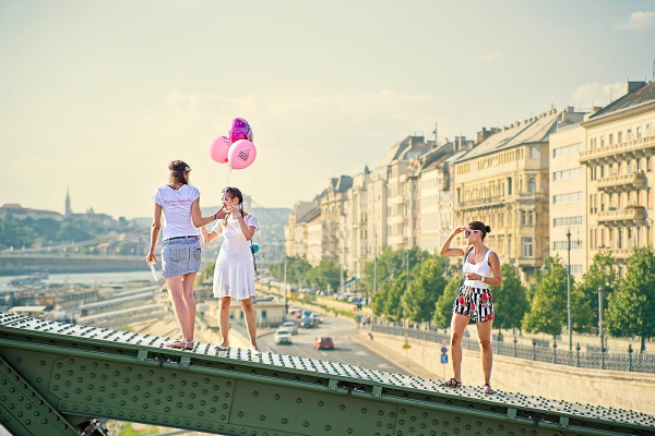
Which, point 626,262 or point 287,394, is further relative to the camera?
point 626,262

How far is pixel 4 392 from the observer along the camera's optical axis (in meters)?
10.7

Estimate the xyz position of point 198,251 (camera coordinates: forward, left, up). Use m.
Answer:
(13.00, 1.64, -0.42)

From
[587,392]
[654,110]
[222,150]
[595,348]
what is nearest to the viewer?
[222,150]

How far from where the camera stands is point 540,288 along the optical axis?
69.0 m

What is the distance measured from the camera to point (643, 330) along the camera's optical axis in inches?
2377

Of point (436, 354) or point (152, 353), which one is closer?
point (152, 353)

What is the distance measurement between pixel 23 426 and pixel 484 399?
5086 mm

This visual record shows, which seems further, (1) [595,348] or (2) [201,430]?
(1) [595,348]

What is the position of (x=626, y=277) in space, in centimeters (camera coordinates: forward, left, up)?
(6269, -1820, -363)

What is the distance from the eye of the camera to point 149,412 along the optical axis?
1102 centimetres

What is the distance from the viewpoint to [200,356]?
11062 mm

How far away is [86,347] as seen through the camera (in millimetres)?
10961

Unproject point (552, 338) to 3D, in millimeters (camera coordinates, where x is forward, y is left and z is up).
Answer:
(70250, -15397, -8239)

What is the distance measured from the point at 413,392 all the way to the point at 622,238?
227ft

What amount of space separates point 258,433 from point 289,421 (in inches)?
14.7

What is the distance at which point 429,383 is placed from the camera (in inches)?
498

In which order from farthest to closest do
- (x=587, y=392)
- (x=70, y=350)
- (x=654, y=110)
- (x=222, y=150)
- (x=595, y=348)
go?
1. (x=654, y=110)
2. (x=595, y=348)
3. (x=587, y=392)
4. (x=222, y=150)
5. (x=70, y=350)

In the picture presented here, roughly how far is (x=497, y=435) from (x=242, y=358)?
309 cm

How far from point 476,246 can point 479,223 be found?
0.31 meters

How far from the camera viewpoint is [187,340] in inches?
479

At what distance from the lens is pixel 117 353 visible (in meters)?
11.0

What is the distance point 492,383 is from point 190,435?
1807cm
